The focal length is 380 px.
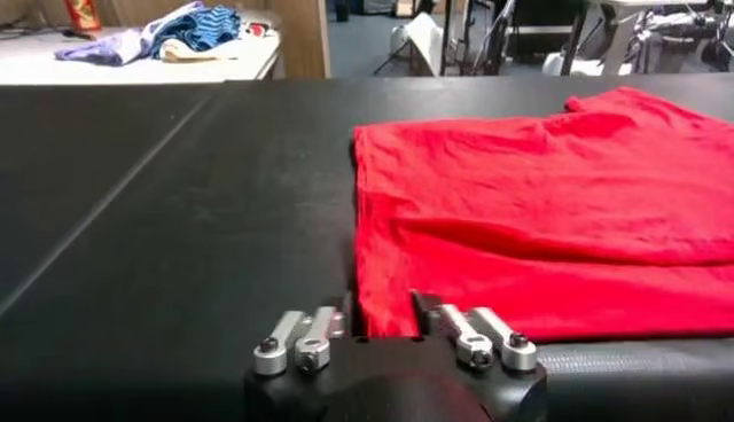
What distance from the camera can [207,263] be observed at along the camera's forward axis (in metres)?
0.299

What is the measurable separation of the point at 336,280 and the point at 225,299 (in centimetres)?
8.0

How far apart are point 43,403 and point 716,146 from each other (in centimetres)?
66.2

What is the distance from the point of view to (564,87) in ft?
2.040

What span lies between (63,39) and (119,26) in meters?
0.314

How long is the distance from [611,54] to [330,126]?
5.523ft

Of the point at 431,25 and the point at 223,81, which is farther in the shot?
the point at 431,25

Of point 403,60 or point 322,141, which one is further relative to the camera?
point 403,60

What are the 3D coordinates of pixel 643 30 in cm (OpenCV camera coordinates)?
(131.0, -86.3, 177.0)

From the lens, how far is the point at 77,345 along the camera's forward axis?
239 mm

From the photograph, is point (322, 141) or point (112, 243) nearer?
point (112, 243)

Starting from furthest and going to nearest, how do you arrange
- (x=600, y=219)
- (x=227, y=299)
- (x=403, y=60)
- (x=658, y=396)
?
(x=403, y=60) → (x=600, y=219) → (x=227, y=299) → (x=658, y=396)

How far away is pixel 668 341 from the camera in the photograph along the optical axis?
25.4cm

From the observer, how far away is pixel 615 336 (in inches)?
9.90

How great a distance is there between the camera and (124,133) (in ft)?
1.645

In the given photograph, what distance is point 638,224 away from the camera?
0.985 ft

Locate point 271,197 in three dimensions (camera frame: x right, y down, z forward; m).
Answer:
(-0.096, -0.015, 0.374)

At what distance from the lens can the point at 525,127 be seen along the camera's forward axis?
18.10 inches

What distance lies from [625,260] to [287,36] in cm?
118.5

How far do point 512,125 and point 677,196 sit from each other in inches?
7.33

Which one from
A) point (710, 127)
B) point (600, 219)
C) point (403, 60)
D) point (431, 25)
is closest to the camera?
point (600, 219)

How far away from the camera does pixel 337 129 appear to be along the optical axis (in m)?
0.502

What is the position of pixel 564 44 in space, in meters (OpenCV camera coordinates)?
(1.857, -1.586, 3.524)
